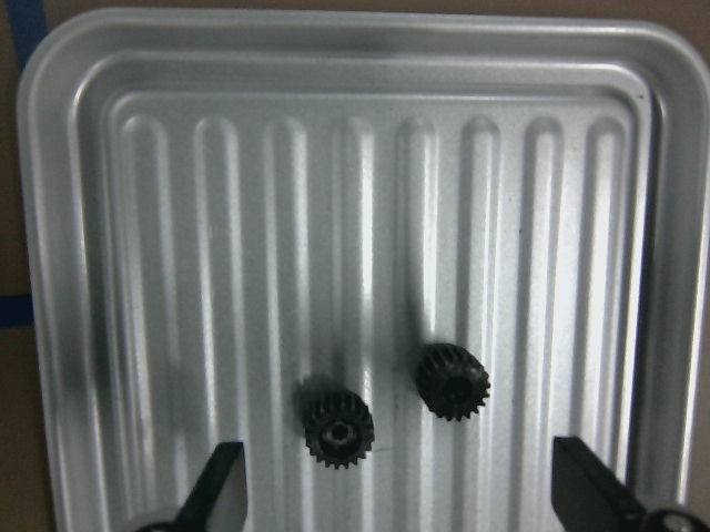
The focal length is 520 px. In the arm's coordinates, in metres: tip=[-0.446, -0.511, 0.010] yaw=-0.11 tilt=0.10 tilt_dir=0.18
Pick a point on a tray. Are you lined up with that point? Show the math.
Tray: pixel (277, 200)
Going straight down, the gripper lands at: (390, 438)
Offset right in the picture: about -0.033 m
Offset up in the picture: about 0.079 m
Picture right, in the arm's axes = (cos(yaw), sin(yaw)) = (cos(-0.11), sin(-0.11)) = (0.994, -0.110)
Picture up, in the arm's axes = (-sin(yaw), cos(yaw)) = (0.110, 0.994)
Move = offset right * picture right + offset up * picture up = -0.033 * (0.994, -0.110) + 0.079 * (0.110, 0.994) = (-0.024, 0.082) m
New position = tip + move = (-0.446, -0.511) + (-0.024, 0.082) = (-0.470, -0.429) m
Distance to move = sqrt((-0.024)^2 + 0.082^2) = 0.085 m
Lined up (within 0.02 m)? 0.085 >= 0.02, so no
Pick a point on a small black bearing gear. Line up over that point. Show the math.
Small black bearing gear: pixel (452, 379)
Going straight down, the gripper lands at: (390, 438)
Offset right in the picture: about 0.019 m
Offset up in the picture: about 0.023 m
Picture right, in the arm's axes = (cos(yaw), sin(yaw)) = (cos(-0.11), sin(-0.11)) = (0.994, -0.110)
Picture up, in the arm's axes = (-sin(yaw), cos(yaw)) = (0.110, 0.994)
Move = offset right * picture right + offset up * picture up = 0.019 * (0.994, -0.110) + 0.023 * (0.110, 0.994) = (0.021, 0.021) m
New position = tip + move = (-0.446, -0.511) + (0.021, 0.021) = (-0.425, -0.490) m
Distance to move = sqrt(0.021^2 + 0.021^2) = 0.030 m
Lined up before moving (within 0.02 m)? 0.030 >= 0.02, so no
